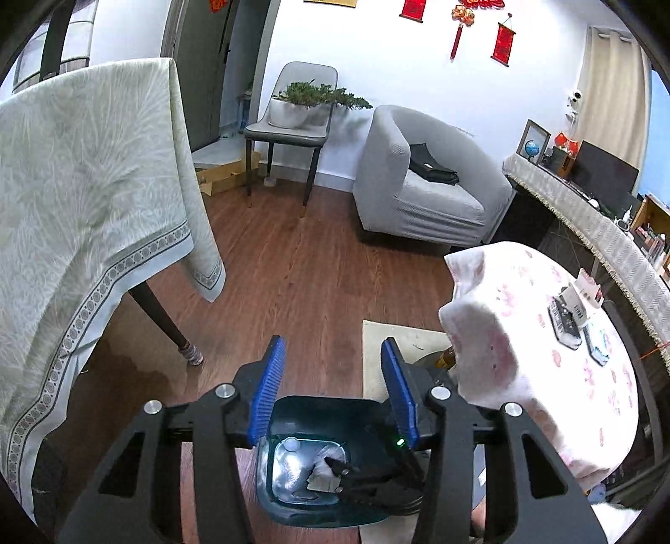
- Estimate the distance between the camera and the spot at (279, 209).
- about 1346mm
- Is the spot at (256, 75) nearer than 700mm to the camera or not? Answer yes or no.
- no
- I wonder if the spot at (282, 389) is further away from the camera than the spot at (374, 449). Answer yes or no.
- yes
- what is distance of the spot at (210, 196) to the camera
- about 1326mm
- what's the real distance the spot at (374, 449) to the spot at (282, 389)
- about 304mm
